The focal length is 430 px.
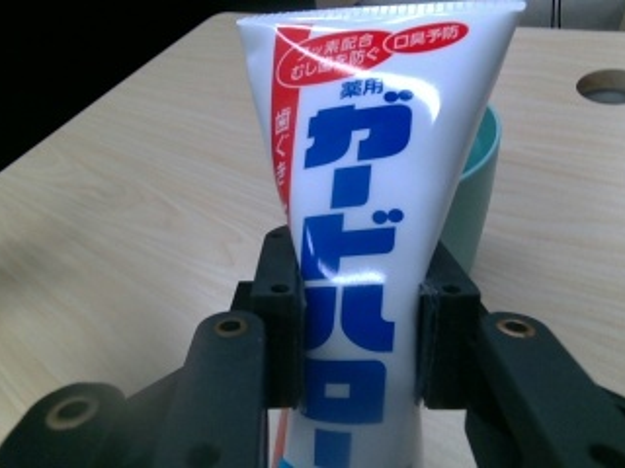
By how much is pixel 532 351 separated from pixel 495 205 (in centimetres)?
24.7

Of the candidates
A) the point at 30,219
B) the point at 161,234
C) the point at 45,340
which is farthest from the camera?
the point at 30,219

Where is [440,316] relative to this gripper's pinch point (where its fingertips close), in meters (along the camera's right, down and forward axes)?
(0.014, 0.008, -0.037)

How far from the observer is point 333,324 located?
81 millimetres

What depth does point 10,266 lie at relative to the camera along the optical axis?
376 millimetres

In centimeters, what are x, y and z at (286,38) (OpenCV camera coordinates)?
(-0.5, -3.6, 7.8)

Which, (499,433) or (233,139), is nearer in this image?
(499,433)

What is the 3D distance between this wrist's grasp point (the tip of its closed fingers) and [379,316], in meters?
0.034

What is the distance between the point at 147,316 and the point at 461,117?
0.278 meters

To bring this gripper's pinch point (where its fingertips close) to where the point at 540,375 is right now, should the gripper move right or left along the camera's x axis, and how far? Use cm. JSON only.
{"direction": "right", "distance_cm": 2.3}

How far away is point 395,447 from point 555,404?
39 millimetres

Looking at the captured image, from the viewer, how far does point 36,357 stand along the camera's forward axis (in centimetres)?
30.0

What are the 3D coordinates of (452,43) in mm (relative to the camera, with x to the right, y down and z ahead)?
(24, -33, 73)

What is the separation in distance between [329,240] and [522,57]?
0.400 metres

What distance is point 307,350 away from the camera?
0.082 metres

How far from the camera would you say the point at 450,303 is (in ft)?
0.244

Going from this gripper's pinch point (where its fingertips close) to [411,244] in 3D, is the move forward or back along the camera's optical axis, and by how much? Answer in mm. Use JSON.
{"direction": "back", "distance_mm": 34}

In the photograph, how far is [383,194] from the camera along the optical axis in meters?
0.078

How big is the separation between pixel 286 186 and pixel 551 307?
212 mm

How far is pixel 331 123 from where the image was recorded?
0.078m

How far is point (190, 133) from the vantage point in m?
0.445

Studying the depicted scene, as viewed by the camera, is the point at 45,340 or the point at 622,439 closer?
the point at 622,439

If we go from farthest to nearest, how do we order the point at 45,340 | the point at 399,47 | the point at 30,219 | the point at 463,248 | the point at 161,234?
the point at 30,219
the point at 161,234
the point at 45,340
the point at 463,248
the point at 399,47

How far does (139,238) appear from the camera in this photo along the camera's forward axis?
1.169 feet

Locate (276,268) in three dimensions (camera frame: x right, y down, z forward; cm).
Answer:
(-0.7, 0.7, 8.2)

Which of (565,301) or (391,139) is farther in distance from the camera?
(565,301)

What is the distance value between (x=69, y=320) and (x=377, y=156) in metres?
0.317
